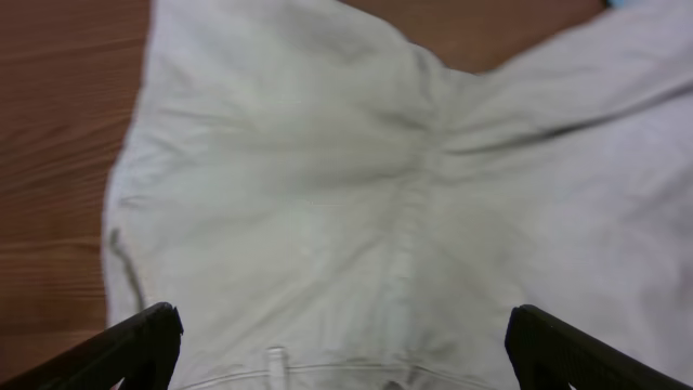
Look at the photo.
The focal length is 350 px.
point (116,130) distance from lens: 34.9 centimetres
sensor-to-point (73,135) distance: 35.4 centimetres
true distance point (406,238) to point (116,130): 30.3 centimetres
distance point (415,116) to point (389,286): 15.0 centimetres
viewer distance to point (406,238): 28.9 centimetres
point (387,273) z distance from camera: 28.4 centimetres
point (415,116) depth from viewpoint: 31.6 centimetres
